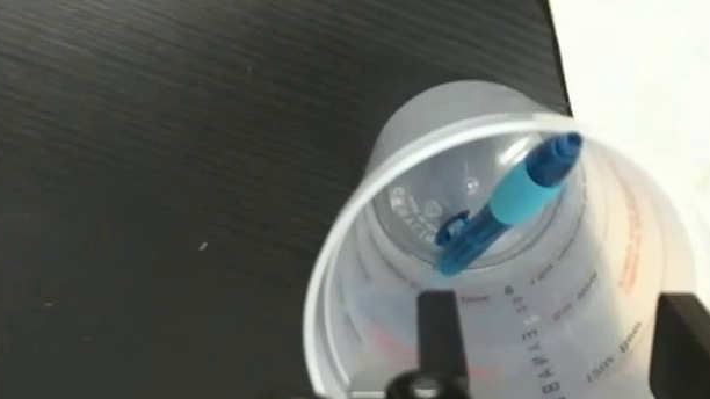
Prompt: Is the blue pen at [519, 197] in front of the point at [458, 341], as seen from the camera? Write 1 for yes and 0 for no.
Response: 0

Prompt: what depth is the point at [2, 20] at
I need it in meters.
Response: about 0.270 m

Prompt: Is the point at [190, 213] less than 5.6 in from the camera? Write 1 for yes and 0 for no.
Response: 0

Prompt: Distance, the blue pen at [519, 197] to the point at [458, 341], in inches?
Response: about 1.9 in

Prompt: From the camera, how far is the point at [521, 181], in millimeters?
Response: about 176 mm

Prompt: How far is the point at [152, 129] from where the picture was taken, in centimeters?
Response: about 28.0 cm

